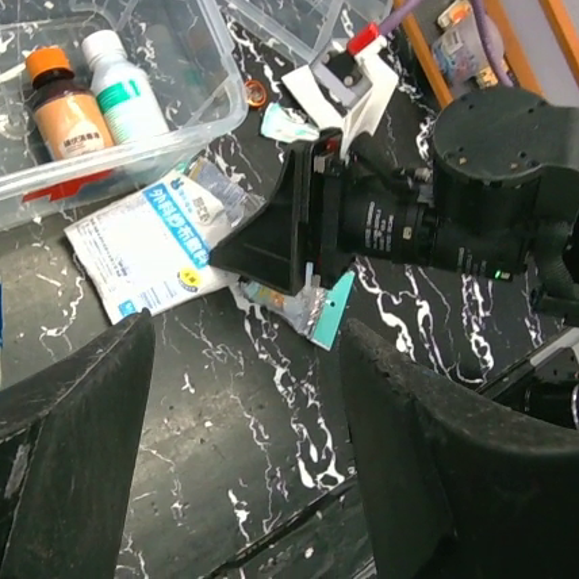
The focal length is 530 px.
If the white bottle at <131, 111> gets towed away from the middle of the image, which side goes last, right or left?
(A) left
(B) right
(B) right

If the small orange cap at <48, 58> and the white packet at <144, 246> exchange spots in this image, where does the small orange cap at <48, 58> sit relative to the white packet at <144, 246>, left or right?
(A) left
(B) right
(B) right

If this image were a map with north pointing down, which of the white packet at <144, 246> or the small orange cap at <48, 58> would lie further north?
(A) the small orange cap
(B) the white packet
(B) the white packet

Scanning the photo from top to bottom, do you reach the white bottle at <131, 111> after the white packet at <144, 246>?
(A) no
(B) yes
(A) no

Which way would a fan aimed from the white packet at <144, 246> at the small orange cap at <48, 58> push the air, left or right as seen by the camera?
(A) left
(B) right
(A) left

